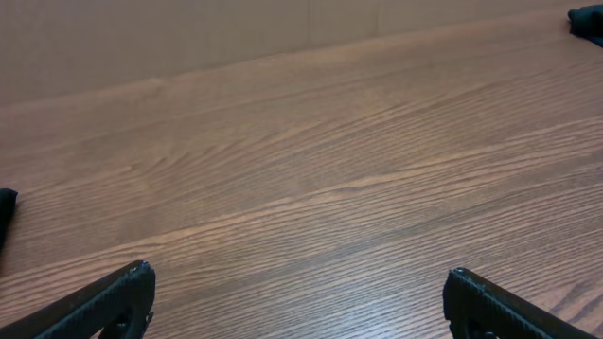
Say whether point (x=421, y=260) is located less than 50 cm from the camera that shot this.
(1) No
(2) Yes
2
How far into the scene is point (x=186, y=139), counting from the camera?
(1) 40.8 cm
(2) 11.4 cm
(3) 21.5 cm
1
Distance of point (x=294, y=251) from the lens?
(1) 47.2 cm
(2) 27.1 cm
2
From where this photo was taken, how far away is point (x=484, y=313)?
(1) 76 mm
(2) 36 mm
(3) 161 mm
1
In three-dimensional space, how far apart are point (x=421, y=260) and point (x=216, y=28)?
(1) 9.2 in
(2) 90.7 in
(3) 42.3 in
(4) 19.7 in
4
